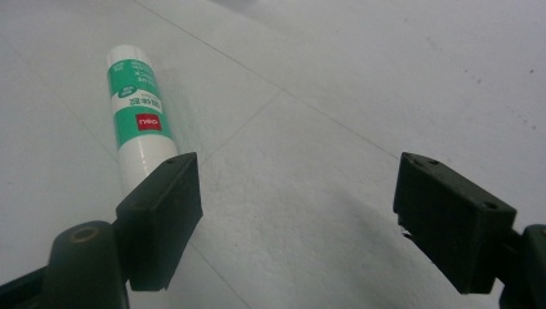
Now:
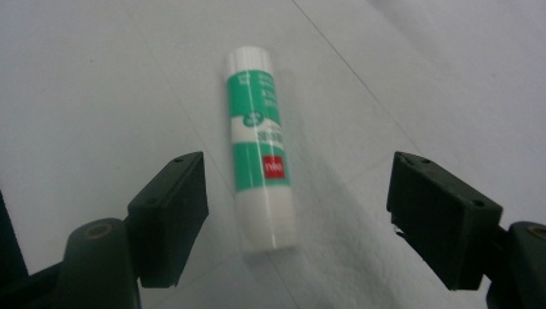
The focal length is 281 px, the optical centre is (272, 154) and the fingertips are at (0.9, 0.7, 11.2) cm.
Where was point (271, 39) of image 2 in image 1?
[154, 50]
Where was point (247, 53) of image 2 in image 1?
[121, 50]
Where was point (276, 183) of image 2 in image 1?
[150, 133]
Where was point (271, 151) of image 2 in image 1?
[144, 110]
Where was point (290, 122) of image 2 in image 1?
[176, 103]
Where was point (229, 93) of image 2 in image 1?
[109, 81]
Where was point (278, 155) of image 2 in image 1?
[153, 113]
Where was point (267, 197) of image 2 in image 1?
[140, 143]
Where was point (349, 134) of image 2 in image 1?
[229, 98]
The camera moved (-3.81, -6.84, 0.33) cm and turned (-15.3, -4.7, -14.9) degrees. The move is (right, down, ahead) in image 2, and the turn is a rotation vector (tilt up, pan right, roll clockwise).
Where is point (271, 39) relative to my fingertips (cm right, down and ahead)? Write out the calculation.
Same point in image 1: (154, 50)
Lens distortion: small
With the camera's turn undone = (154, 50) rotated by (15.3, 4.7, 14.9) degrees = (208, -71)
Parallax in y = -71 - 39 = -110 px
Pixels from centre = -71 - 154 = -225 px
Depth = (focal length * move down - pixels from centre * move ahead) / parallax = (281 * (-6.84) - (-225) * 0.33) / (-110) = (-1922.04 - (-74.25)) / (-110) = -1847.79 / (-110) = 16.8 cm
Right of the camera = (x - centre x) * depth / focal length = (271 - 272) * 16.8 / 281 = -0.1 cm
Down from the camera = (y - centre y) * depth / focal length = (39 - 154) * 16.8 / 281 = -6.9 cm
Offset = (right, down, depth) - fingertips = (-0.1, -6.9, 16.8) - (0.9, 0.7, 11.2) = (-1.0, -7.6, 5.6) cm
Would the fingertips close on that exact spot? no
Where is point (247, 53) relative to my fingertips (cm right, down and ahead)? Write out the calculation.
Same point in image 1: (121, 50)
Lens distortion: small
With the camera's turn undone = (121, 50) rotated by (15.3, 4.7, 14.9) degrees = (173, -80)
Parallax in y = -80 - 53 = -133 px
Pixels from centre = -80 - 154 = -234 px
Depth = (focal length * move down - pixels from centre * move ahead) / parallax = (281 * (-6.84) - (-234) * 0.33) / (-133) = (-1922.04 - (-77.22)) / (-133) = -1844.82 / (-133) = 13.9 cm
Right of the camera = (x - centre x) * depth / focal length = (247 - 272) * 13.9 / 281 = -1.2 cm
Down from the camera = (y - centre y) * depth / focal length = (53 - 154) * 13.9 / 281 = -5.0 cm
Offset = (right, down, depth) - fingertips = (-1.2, -5.0, 13.9) - (0.9, 0.7, 11.2) = (-2.1, -5.7, 2.7) cm
Would the fingertips close on that exact spot? no
